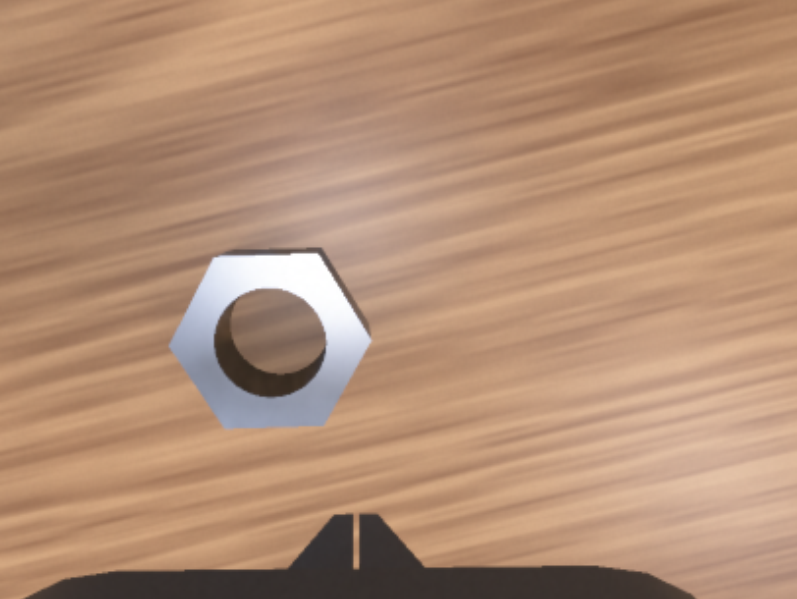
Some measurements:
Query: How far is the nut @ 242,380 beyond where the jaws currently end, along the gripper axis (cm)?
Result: Roughly 4.0 centimeters.
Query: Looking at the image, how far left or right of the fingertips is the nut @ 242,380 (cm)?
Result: Roughly 2.6 centimeters to the left.
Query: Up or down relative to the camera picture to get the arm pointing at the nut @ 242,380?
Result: Move up in the image.
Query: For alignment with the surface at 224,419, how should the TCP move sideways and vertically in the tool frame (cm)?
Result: The offset is 2.9 centimeters to the left and 0.8 centimeters up.
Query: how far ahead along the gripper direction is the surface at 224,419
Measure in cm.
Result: 3.4 centimeters ahead.
